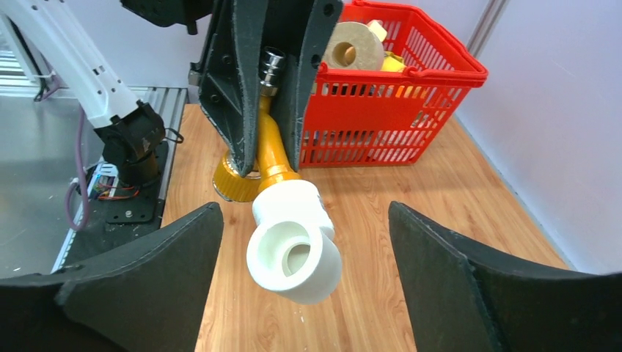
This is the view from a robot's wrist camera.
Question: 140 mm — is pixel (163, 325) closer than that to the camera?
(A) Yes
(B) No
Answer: A

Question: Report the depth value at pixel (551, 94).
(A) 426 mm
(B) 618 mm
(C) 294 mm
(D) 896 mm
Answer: B

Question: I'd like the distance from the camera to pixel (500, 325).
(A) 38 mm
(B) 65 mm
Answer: B

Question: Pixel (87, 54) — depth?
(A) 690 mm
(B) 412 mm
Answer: B

